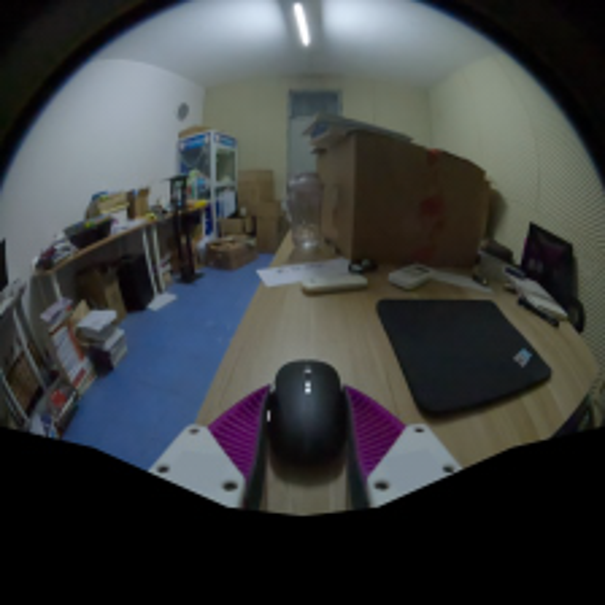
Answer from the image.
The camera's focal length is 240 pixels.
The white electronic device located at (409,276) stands 0.7 inches high.
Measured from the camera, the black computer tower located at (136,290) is 66.0 inches away.
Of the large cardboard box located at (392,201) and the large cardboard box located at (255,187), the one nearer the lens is the large cardboard box located at (392,201).
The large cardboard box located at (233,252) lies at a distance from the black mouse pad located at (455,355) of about 102.4 inches.
